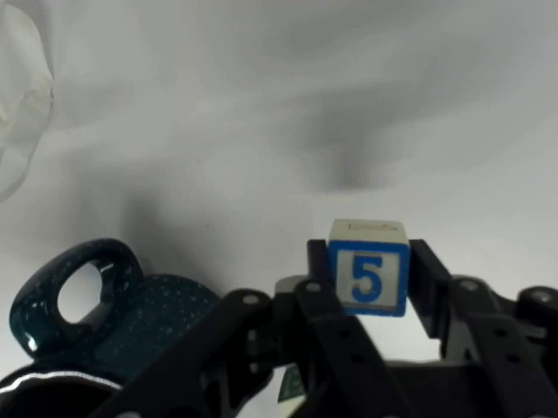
### what is distance of the cream-and-blue cubic block to the camera
Give it in cm. Digits only.
15.5

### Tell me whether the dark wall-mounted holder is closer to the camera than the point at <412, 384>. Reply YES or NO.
Not in frame.

### what is distance between the point at <537, 206> and the point at <354, 393>
Give it in cm. Digits only.
17.9

